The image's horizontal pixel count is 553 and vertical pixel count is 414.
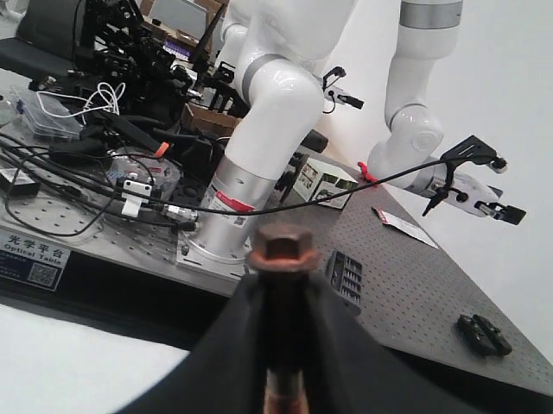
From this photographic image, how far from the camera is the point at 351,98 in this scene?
1.659 meters

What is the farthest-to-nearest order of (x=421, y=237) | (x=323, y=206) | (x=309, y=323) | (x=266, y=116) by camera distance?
(x=421, y=237), (x=323, y=206), (x=266, y=116), (x=309, y=323)

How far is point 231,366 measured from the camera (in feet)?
0.240

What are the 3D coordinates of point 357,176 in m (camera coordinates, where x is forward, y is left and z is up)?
(1.701, -0.320, 0.049)

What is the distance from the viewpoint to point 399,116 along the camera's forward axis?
2.455 ft

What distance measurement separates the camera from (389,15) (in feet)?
6.417

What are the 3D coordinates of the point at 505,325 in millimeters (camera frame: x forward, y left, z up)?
(1016, -540, -324)

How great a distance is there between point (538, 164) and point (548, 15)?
1.390 ft

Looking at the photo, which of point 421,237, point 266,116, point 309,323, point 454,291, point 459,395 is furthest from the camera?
point 421,237

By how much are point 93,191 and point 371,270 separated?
1.928 feet

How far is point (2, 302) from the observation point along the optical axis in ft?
1.689

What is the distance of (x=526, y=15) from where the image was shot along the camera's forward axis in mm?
1239

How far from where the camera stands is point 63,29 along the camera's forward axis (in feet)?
7.889

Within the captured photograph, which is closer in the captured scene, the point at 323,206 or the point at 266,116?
the point at 266,116

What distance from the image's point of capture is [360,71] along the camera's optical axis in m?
2.077

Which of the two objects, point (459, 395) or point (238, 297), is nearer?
point (238, 297)

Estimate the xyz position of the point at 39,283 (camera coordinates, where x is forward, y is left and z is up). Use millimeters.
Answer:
(567, 313, -125)

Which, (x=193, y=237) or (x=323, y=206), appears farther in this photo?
(x=323, y=206)

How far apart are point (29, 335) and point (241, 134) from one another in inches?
14.07

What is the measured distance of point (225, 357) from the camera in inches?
3.00

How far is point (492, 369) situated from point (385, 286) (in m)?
0.233

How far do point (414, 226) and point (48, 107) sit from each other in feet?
3.685

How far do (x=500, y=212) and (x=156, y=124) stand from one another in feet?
2.249
